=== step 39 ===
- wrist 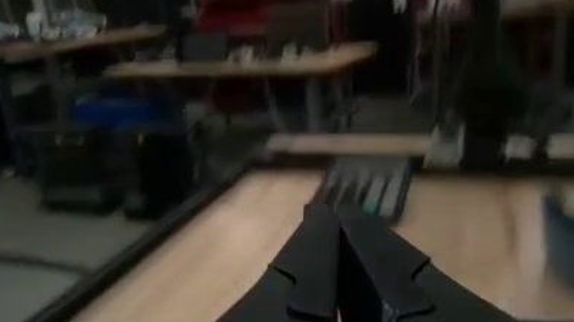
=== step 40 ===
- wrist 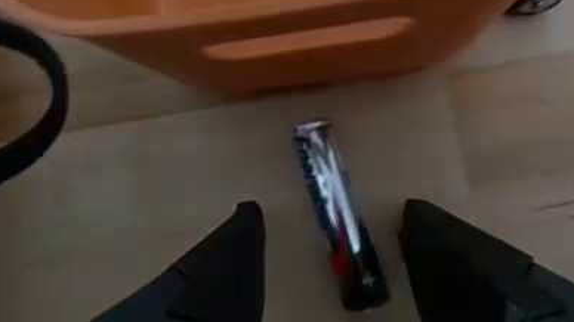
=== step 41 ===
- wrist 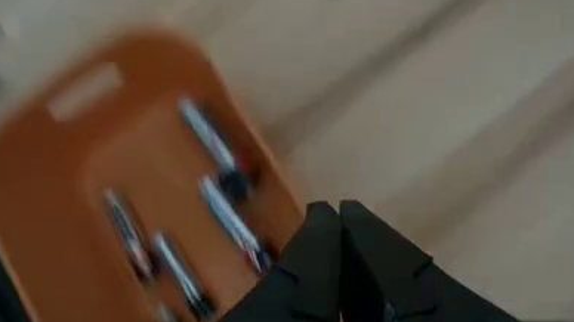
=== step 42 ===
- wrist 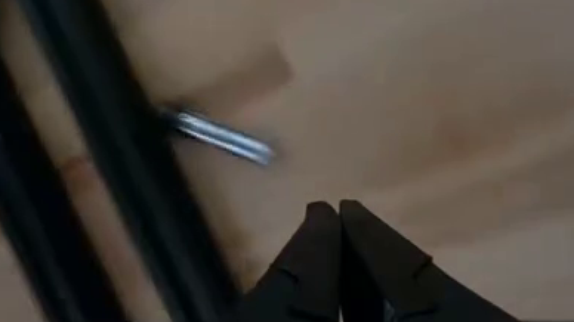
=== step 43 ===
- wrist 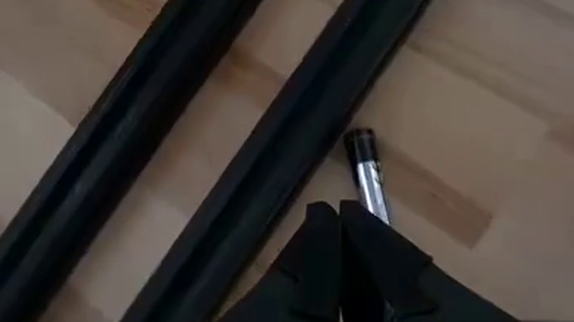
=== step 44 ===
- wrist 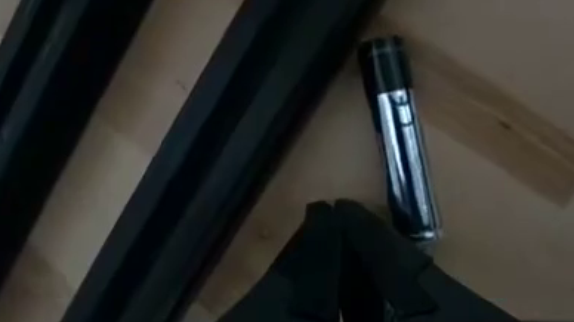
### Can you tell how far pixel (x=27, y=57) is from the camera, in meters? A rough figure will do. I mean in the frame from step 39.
~3.4 metres

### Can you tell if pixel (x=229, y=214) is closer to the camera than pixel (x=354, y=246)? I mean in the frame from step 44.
no

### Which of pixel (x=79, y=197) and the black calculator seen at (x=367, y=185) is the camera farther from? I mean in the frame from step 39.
pixel (x=79, y=197)

